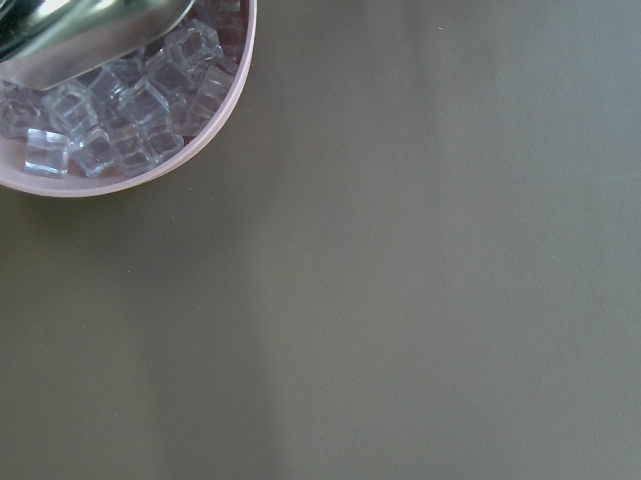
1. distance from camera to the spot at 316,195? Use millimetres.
342
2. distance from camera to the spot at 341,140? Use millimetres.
340
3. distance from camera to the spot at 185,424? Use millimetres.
349
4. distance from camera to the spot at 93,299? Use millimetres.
346
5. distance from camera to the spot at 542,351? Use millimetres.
345
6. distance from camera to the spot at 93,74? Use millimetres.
275
